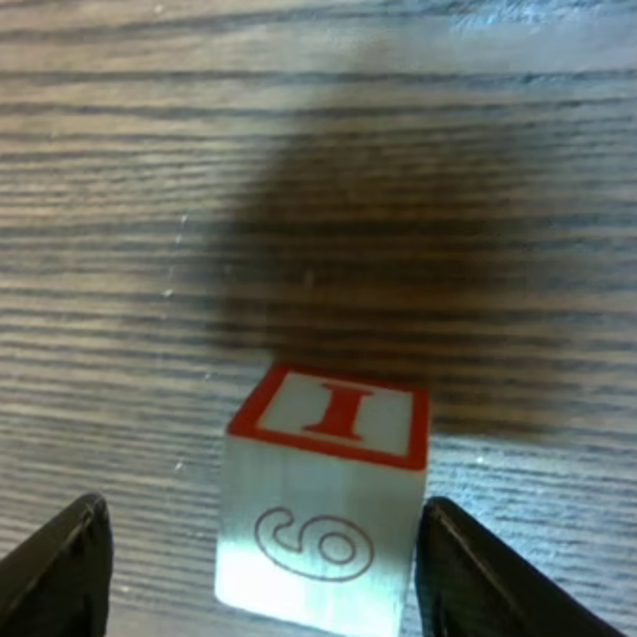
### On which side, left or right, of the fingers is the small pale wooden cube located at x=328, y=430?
Right.

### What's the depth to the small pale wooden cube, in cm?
Around 9.5 cm.

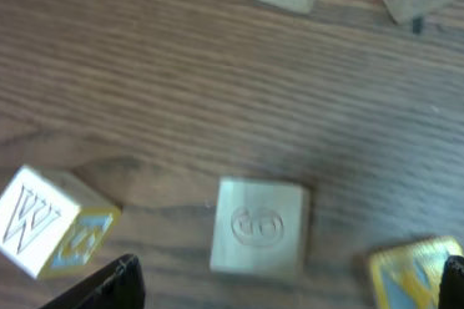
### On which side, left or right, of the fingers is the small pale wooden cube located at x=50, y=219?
Left.

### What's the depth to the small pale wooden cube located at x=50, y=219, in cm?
Around 14.5 cm.

